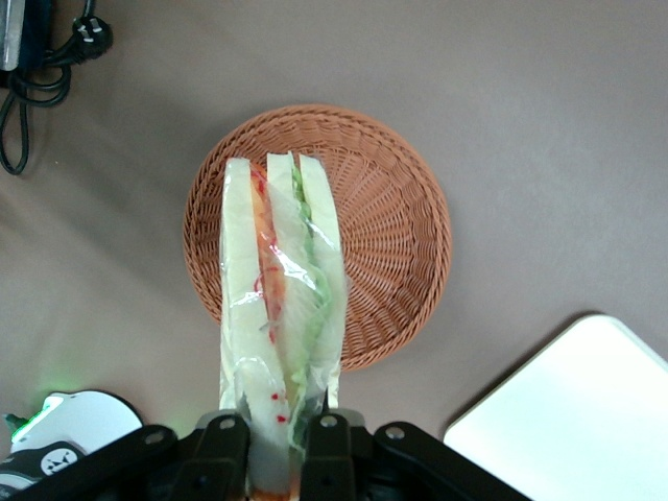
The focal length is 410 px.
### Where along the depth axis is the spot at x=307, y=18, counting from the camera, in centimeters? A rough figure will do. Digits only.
43

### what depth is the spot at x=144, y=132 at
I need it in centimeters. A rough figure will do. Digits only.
49

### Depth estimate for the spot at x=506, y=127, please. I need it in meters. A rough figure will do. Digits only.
0.43

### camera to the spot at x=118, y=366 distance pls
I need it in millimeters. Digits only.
581

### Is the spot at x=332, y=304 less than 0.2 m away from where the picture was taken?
Yes.

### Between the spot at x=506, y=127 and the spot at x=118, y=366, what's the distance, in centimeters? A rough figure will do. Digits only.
60

